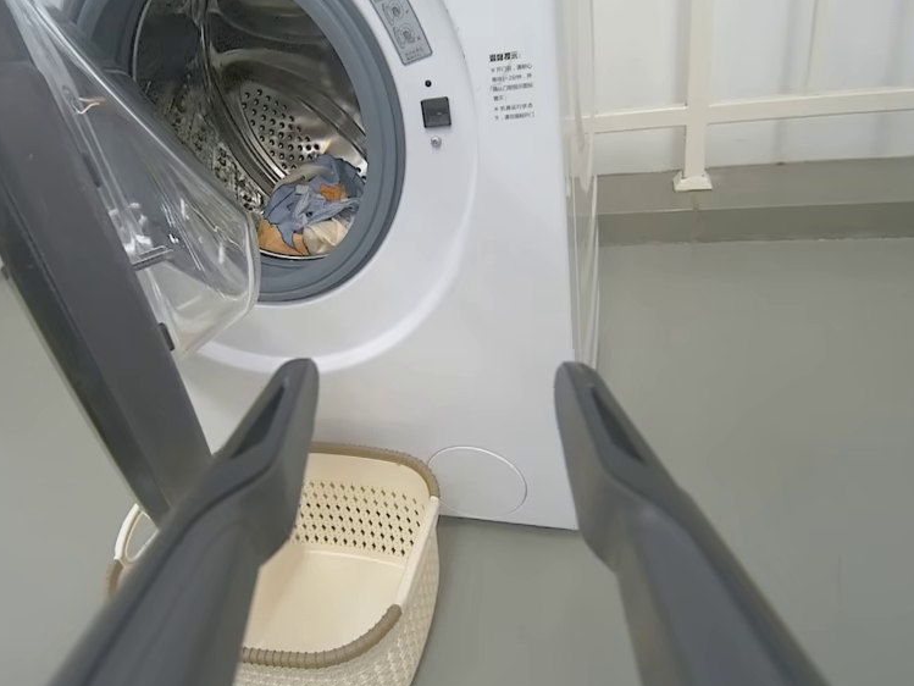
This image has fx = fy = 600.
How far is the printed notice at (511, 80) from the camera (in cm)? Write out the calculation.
Real size ≈ 4.4 cm
Opposite edges: (509, 51), (514, 118)
Apparent size = √((514 − 509)² + (118 − 51)²) = 67 px
Depth = focal length × real size / apparent size = 600 × 4.4 / 67 = 39.4 cm
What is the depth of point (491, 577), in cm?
56.8
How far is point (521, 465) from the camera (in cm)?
56.2
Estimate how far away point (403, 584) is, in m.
0.428
